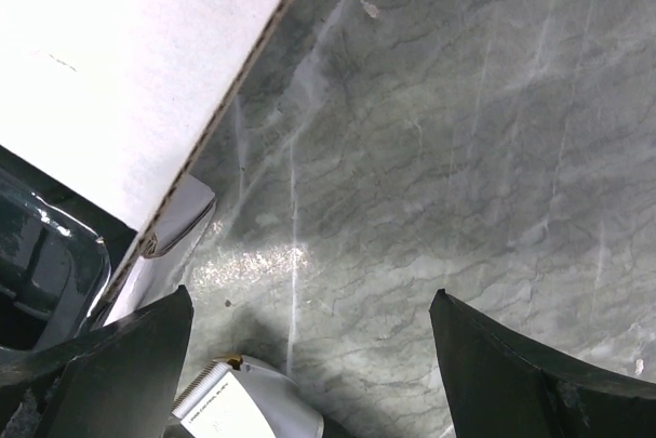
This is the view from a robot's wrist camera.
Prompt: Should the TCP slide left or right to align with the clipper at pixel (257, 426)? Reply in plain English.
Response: From the hand's current position, the clipper at pixel (257, 426) is to the left.

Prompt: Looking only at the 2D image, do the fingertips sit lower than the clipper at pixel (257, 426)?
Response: No.

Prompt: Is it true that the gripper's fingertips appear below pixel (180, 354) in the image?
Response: No.

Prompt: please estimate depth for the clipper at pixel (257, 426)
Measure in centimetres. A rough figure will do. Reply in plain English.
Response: From the lens, the clipper at pixel (257, 426) is about 17 centimetres away.

